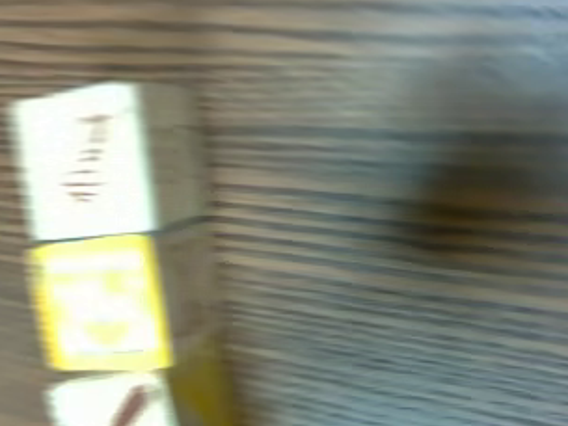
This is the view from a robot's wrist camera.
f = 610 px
Depth reading at the white block near <107, 138>? [millimetres] Reply in plain English.
Answer: Its depth is about 122 millimetres.
the white block near <107, 138>, width
[millimetres] Reply in plain English.
Answer: My estimate is 41 millimetres.
